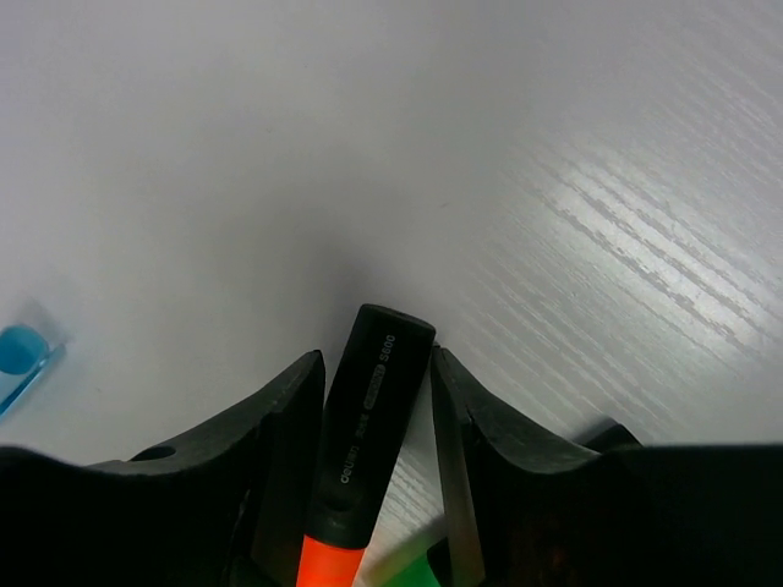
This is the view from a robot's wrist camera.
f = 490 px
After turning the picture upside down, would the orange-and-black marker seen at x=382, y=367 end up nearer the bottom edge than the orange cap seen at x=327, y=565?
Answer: Yes.
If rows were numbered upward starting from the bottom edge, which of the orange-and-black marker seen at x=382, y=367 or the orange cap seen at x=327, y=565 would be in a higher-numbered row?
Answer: The orange-and-black marker.
